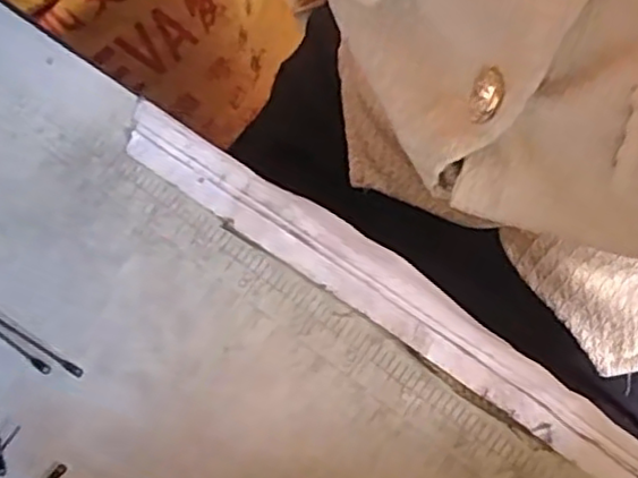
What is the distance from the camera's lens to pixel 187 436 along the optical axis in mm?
269

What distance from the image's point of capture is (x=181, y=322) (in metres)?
0.284

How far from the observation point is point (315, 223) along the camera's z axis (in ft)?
0.924

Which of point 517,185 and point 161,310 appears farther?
point 161,310

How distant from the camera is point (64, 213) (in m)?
0.308

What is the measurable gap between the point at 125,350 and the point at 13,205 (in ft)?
0.254

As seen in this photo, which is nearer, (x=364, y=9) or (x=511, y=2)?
(x=511, y=2)

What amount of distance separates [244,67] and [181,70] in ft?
0.277

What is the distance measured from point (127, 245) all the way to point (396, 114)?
115mm

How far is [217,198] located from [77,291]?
6.4cm

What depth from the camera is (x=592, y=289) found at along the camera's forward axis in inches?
13.29

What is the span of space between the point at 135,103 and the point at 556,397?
0.202 m

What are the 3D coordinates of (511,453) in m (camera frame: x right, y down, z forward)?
(0.067, 0.075, 0.242)

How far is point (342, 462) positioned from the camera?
0.254m

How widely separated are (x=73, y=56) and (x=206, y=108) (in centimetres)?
41.1

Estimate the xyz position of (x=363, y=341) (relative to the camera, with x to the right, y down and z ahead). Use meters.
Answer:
(0.016, 0.038, 0.266)

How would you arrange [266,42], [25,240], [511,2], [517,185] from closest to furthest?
[511,2], [517,185], [25,240], [266,42]

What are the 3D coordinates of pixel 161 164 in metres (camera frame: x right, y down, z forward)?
(-0.060, -0.028, 0.305)

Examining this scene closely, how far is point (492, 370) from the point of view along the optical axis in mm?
247

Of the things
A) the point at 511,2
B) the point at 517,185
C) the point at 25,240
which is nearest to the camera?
the point at 511,2

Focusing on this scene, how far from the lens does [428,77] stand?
0.872 feet

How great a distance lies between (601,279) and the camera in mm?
335

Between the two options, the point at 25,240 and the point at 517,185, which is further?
the point at 25,240
